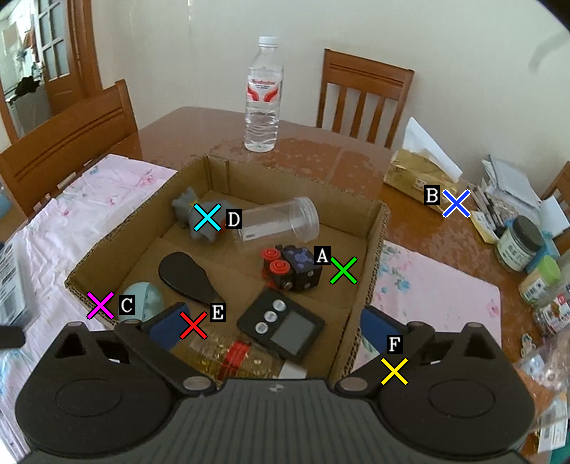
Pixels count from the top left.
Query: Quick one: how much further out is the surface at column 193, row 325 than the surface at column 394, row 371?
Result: It's 0.179 m deeper.
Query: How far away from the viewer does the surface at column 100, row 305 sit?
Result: Somewhere near 0.236 m.
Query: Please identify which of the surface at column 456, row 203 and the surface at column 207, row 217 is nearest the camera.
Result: It looks like the surface at column 207, row 217 is nearer.
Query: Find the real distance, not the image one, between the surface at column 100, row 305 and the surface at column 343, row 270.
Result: The distance is about 0.276 m.
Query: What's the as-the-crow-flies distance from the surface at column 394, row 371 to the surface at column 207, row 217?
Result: About 0.258 m, straight-line.
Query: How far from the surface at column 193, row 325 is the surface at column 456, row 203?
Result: About 0.498 m apart.
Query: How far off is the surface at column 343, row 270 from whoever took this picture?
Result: Around 0.298 m.
